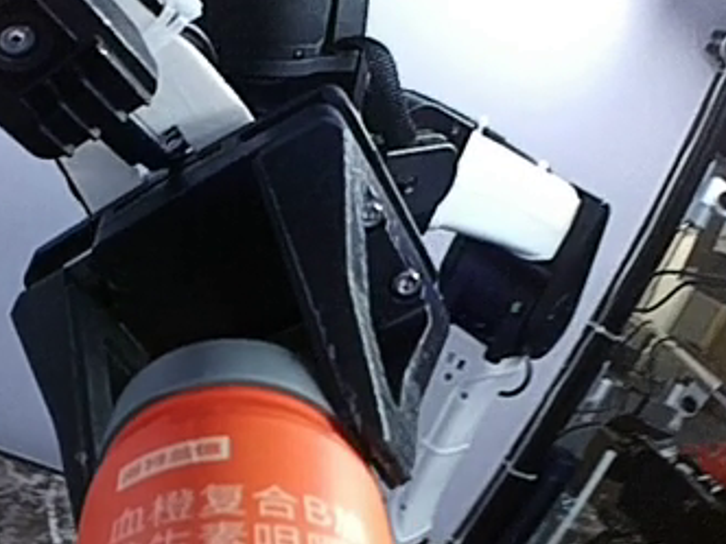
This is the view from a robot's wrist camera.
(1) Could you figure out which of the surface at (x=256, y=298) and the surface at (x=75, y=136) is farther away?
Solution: surface at (x=256, y=298)
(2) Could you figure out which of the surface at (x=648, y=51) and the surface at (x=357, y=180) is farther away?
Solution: surface at (x=648, y=51)
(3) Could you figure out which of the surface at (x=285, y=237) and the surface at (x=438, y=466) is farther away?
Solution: surface at (x=438, y=466)
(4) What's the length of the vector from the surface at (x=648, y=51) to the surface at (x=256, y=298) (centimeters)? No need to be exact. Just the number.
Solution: 75
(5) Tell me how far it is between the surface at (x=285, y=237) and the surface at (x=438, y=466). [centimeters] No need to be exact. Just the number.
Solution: 45
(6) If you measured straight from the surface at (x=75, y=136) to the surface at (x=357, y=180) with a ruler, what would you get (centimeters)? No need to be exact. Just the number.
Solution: 6
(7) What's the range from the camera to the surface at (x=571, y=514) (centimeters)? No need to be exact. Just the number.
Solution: 98
